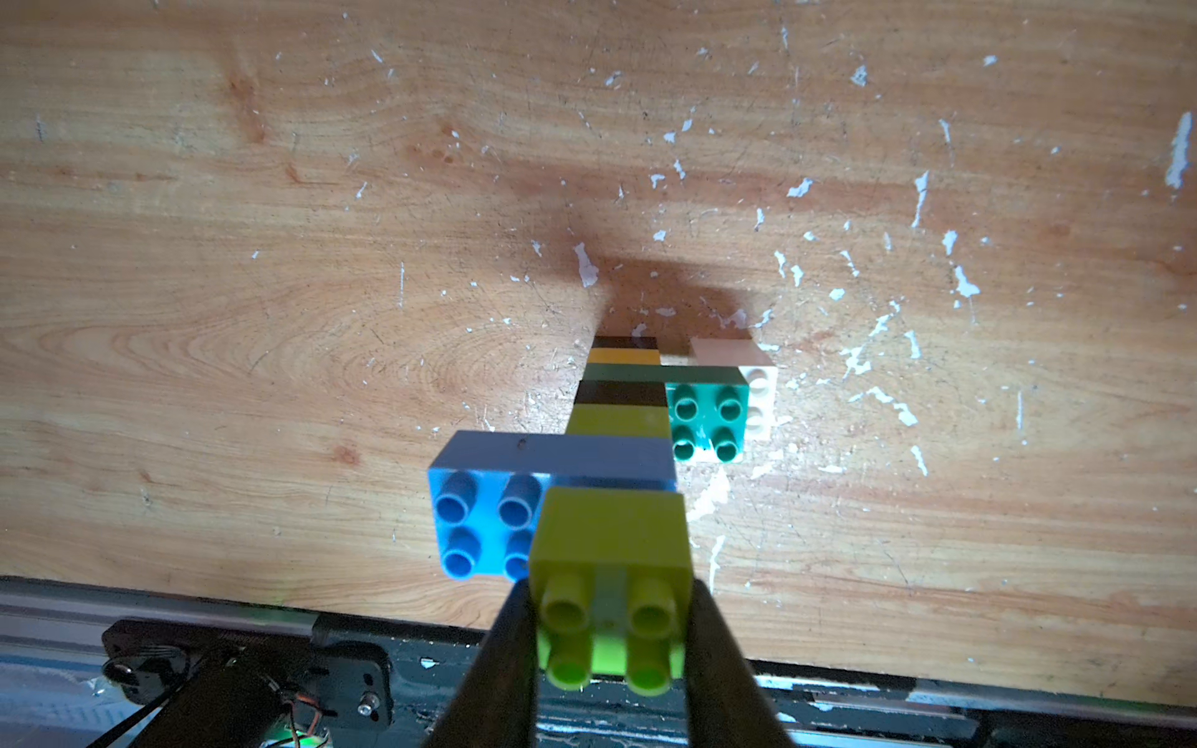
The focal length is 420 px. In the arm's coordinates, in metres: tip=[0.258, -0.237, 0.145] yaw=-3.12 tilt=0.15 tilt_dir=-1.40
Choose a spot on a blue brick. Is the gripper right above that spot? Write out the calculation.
Blue brick: pixel (492, 474)
Spot straight below the gripper: (605, 599)
Offset right in the picture ≈ -0.025 m
Offset up in the picture ≈ 0.027 m
Picture right, in the arm's axes = (cos(yaw), sin(yaw)) = (cos(-3.12), sin(-3.12)) = (-1.000, -0.022)
Picture up, in the arm's axes = (-sin(yaw), cos(yaw)) = (0.022, -1.000)
Move = offset right × picture right + offset up × picture up = -0.025 × (-1.000, -0.022) + 0.027 × (0.022, -1.000) = (0.026, -0.026) m
Goal = tip + move = (0.258, -0.237) + (0.026, -0.026) = (0.284, -0.263) m
Length of the move = √(0.026² + (-0.026)²) = 0.037 m
Lined up (within 0.02 m)? 0.037 ≥ 0.02, so no
